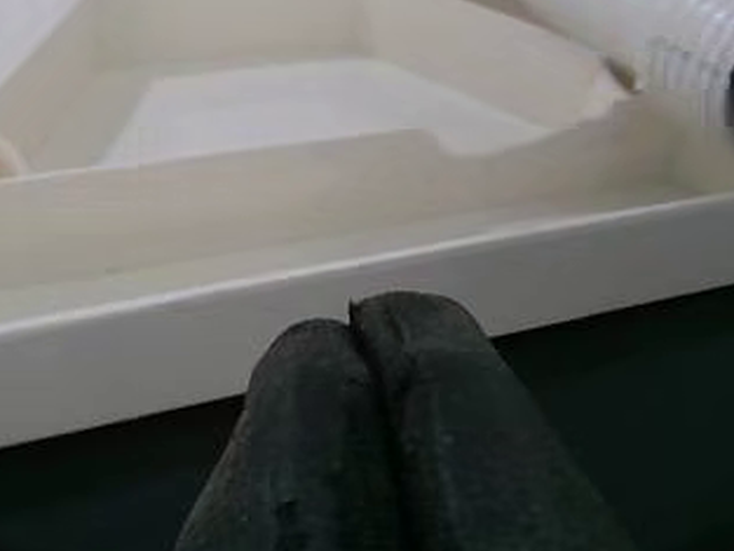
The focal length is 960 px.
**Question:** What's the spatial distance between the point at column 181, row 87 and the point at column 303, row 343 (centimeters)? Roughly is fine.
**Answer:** 27 cm.

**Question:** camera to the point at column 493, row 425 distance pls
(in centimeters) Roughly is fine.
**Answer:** 7 cm.

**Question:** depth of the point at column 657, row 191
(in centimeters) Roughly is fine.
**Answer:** 31 cm.

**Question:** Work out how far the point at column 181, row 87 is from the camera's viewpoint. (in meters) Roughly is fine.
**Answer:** 0.34 m.

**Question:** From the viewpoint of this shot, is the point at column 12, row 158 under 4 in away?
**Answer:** Nope.

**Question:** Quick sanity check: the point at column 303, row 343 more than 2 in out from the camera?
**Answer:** Yep.

